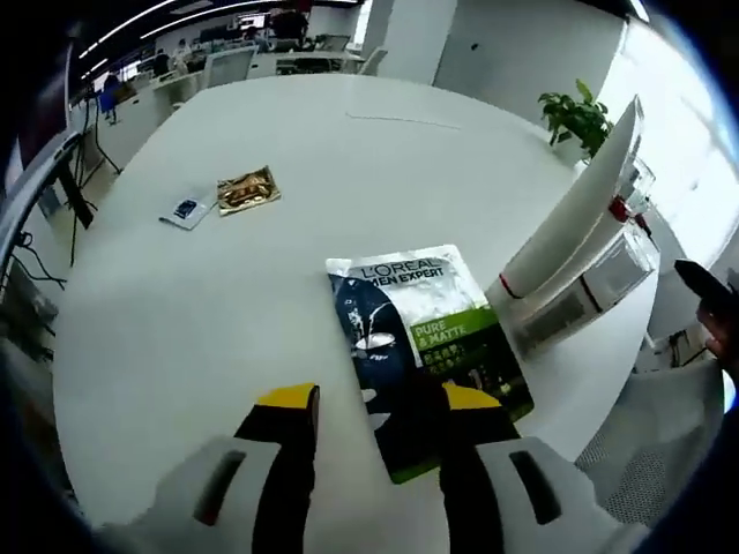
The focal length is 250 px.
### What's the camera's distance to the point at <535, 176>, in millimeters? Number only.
407

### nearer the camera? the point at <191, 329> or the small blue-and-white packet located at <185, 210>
point at <191, 329>

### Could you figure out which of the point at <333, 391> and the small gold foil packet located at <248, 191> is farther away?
small gold foil packet located at <248, 191>

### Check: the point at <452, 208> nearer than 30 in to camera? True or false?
true

